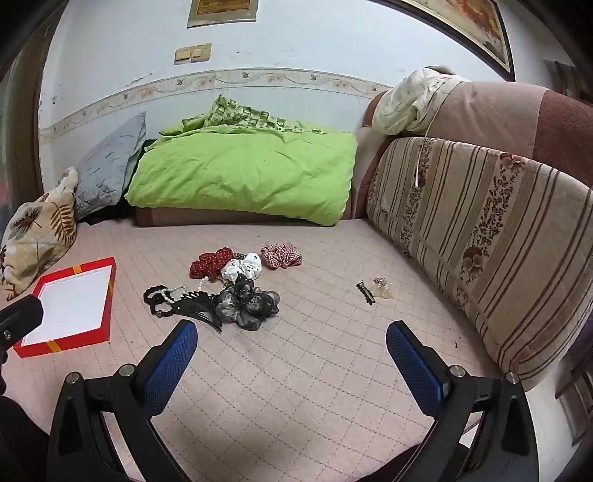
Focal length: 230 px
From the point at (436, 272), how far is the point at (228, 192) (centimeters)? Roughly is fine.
58 cm.
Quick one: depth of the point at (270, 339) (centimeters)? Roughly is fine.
34 cm.
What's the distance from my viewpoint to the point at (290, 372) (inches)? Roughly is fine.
11 in.
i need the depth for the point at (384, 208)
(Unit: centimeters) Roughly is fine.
66 cm.
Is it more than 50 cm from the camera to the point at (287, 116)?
Yes.
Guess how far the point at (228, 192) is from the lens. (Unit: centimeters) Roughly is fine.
61 cm.
